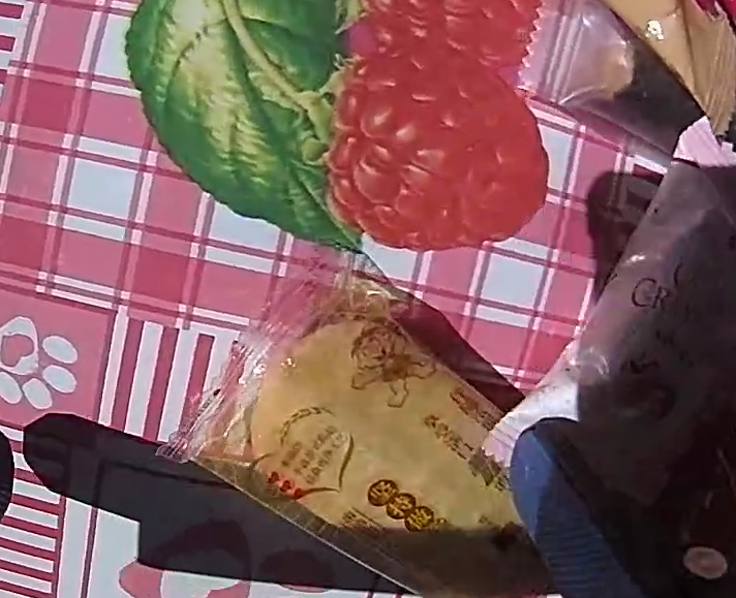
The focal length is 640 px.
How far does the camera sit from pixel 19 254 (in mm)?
96

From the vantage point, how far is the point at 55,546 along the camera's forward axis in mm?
109

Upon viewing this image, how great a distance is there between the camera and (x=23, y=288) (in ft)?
0.318

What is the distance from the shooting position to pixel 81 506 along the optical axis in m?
0.109
